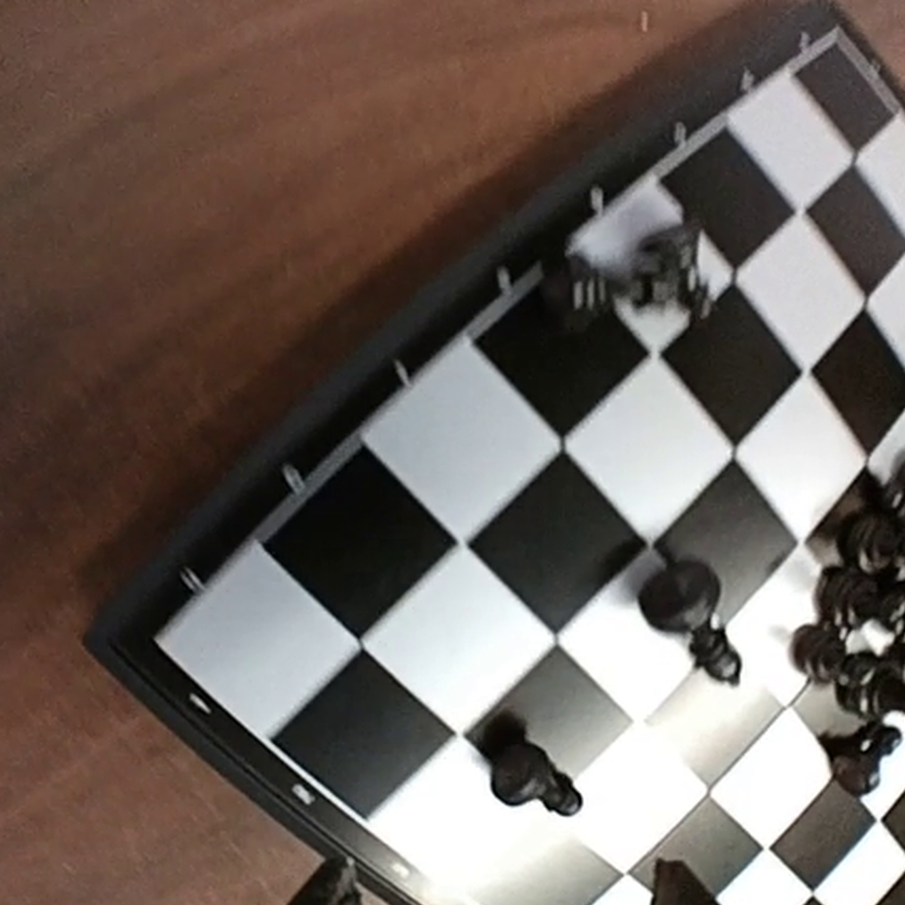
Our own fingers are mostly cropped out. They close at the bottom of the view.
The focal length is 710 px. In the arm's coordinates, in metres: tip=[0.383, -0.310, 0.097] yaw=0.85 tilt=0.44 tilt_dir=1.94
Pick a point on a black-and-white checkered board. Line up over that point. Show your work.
Black-and-white checkered board: at (445, 580)
Where the gripper would land: (443, 744)
Gap right in the image ≈ 0.000 m
Gap up in the image ≈ 0.039 m
Image right, in the arm's axes = (cos(yaw), sin(yaw)) = (cos(0.85), sin(0.85)) = (0.660, 0.751)
Image up, in the arm's axes = (-sin(yaw), cos(yaw)) = (-0.751, 0.660)
Move = gap right × image right + gap up × image up = 0.000 × (0.660, 0.751) + 0.039 × (-0.751, 0.660) = (-0.029, 0.026) m
Target = tip + move = (0.383, -0.310) + (-0.029, 0.026) = (0.354, -0.284) m
Distance to move = √((-0.029)² + 0.026²) = 0.039 m
Lined up before the move (within 0.02 m)? 0.039 ≥ 0.02, so no
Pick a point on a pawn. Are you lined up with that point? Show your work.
Pawn: at (525, 774)
Where the gripper would land: (443, 744)
Gap right in the image ≈ 0.019 m
Gap up in the image ≈ -0.008 m
Image right, in the arm's axes = (cos(yaw), sin(yaw)) = (cos(0.85), sin(0.85)) = (0.660, 0.751)
Image up, in the arm's axes = (-sin(yaw), cos(yaw)) = (-0.751, 0.660)
Move = gap right × image right + gap up × image up = 0.019 × (0.660, 0.751) + (-0.008) × (-0.751, 0.660) = (0.019, 0.009) m
Target = tip + move = (0.383, -0.310) + (0.019, 0.009) = (0.402, -0.301) m
Distance to move = √(0.019² + 0.009²) = 0.021 m
Lined up (within 0.02 m)? 0.021 ≥ 0.02, so no
